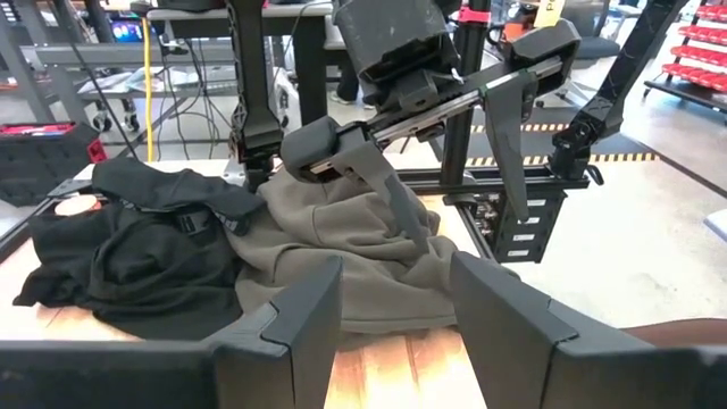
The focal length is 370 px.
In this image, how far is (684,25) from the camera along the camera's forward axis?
3372 mm

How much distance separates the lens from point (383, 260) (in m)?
0.438

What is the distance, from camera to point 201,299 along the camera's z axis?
465mm

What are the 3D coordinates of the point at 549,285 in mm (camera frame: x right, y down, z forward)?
(750, 317, 1501)

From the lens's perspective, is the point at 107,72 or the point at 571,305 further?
the point at 107,72

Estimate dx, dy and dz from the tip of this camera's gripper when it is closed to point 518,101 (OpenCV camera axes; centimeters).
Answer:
(7.8, -8.1, 10.2)

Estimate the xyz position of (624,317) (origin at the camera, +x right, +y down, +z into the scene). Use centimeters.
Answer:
(96.7, 41.0, 136.5)

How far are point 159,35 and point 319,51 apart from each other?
42.8 centimetres

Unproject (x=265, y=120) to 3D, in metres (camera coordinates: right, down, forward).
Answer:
(-0.165, -0.143, 0.600)

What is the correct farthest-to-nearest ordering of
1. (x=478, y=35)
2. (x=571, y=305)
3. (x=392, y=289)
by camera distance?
1. (x=571, y=305)
2. (x=478, y=35)
3. (x=392, y=289)

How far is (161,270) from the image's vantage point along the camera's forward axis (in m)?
0.456

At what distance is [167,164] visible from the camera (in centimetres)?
80.2

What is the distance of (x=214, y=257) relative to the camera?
0.488 m

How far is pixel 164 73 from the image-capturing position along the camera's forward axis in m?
2.239

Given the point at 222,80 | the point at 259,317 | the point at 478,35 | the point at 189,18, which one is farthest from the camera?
the point at 222,80

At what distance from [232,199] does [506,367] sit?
1.601ft

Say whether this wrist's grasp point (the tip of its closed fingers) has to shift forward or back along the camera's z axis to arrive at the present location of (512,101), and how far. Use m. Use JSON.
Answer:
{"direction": "forward", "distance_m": 0.102}

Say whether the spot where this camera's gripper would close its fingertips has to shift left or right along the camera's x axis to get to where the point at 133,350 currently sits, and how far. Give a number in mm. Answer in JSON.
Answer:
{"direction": "left", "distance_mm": 32}

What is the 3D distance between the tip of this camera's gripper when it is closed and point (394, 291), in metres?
0.299

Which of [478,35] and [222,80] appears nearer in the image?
[478,35]

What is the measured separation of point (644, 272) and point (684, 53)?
3.032 metres

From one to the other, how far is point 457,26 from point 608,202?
1923 mm

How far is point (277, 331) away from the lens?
62 mm

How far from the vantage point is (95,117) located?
244.7 centimetres

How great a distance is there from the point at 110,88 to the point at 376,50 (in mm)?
2625

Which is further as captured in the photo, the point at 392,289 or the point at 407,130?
the point at 392,289

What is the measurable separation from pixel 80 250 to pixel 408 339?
431 millimetres
